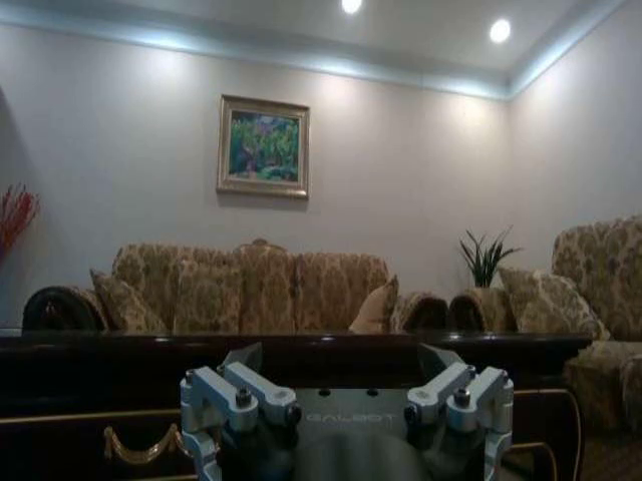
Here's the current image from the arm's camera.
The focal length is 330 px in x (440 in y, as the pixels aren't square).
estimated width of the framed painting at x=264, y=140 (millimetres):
764
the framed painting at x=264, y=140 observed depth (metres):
2.874
